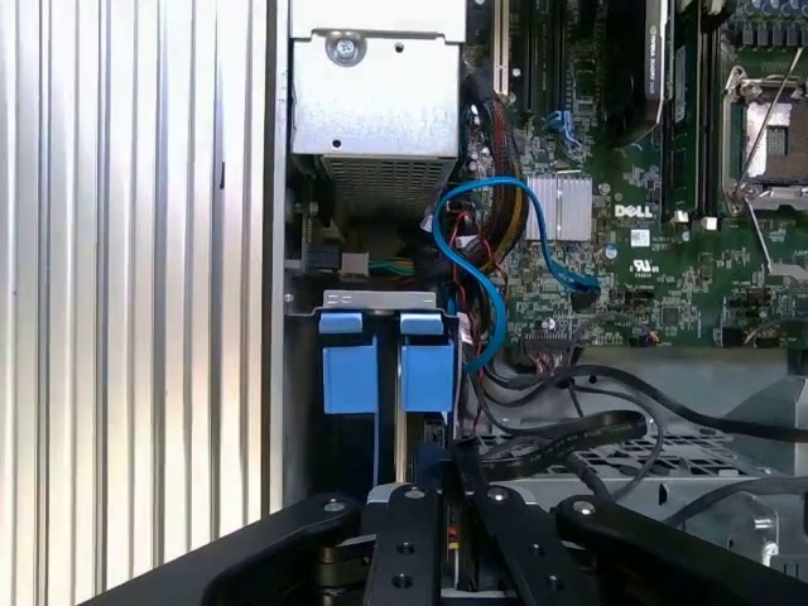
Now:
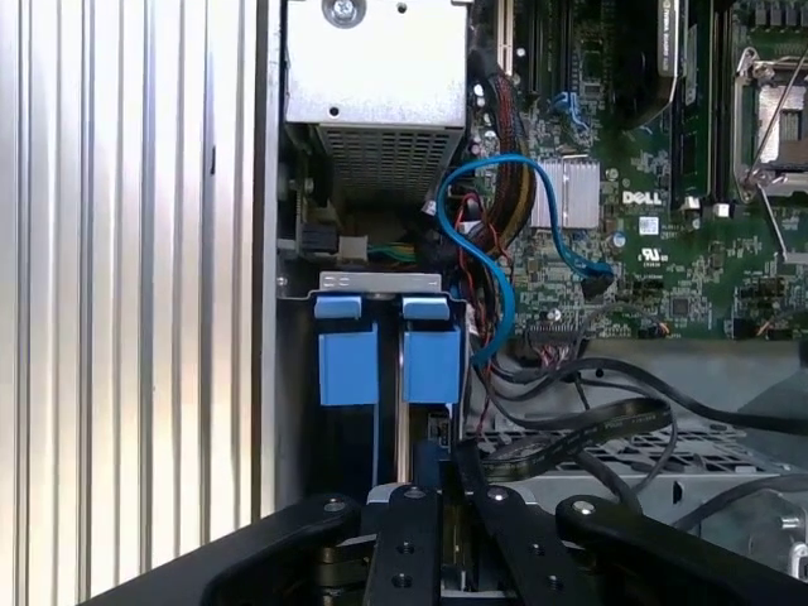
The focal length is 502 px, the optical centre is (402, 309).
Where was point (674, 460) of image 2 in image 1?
[661, 463]
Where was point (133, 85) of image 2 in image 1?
[146, 104]
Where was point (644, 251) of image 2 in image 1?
[635, 263]
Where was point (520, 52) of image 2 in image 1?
[516, 72]
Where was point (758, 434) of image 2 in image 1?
[742, 439]
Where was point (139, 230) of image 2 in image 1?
[152, 243]
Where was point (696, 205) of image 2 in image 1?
[685, 218]
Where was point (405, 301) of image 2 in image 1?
[403, 317]
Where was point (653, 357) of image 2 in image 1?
[644, 364]
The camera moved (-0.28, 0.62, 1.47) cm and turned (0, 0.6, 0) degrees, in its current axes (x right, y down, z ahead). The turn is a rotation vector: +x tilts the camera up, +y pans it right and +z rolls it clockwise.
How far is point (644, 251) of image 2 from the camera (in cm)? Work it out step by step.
Match in image 1: (635, 263)
Lens distortion: small
Without the rotation = (635, 263) rotated by (0, -0.6, 0) degrees = (629, 263)
Parallax in x = 629 - 644 = -15 px
Pixels from centre = 629 - 402 = 227 px
Depth = (focal length * move right - pixels from centre * move ahead) / parallax = (502 * (-0.28) - 227 * 1.47) / (-15) = (-140.56 - 333.69) / (-15) = -474.25 / (-15) = 31.6 cm
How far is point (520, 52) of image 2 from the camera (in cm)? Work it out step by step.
Match in image 1: (516, 72)
Lens distortion: small
Without the rotation = (516, 72) rotated by (0, -0.6, 0) degrees = (510, 73)
Parallax in y = 73 - 52 = 21 px
Pixels from centre = 73 - 309 = -236 px
Depth = (focal length * move down - pixels from centre * move ahead) / parallax = (502 * 0.62 - (-236) * 1.47) / 21 = (311.24 - (-346.92)) / 21 = 658.16 / 21 = 31.3 cm
